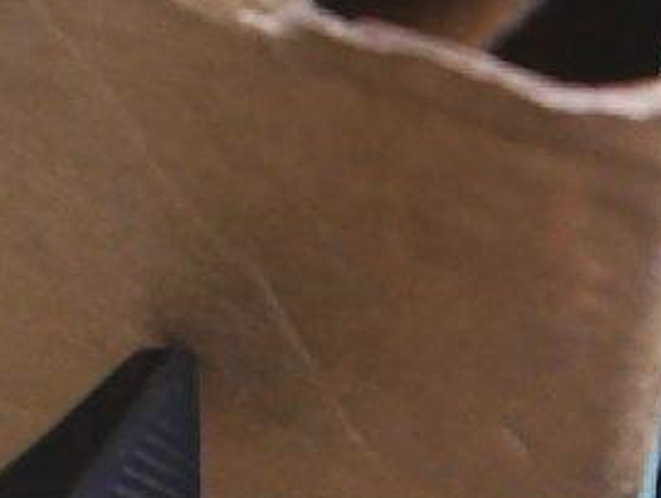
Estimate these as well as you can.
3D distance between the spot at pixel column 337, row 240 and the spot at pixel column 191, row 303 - 1.0 inches
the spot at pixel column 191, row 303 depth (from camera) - 4.5 inches
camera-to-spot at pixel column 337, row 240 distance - 3.8 inches
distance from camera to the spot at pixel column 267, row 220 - 3.9 inches
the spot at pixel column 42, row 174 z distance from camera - 4.4 inches
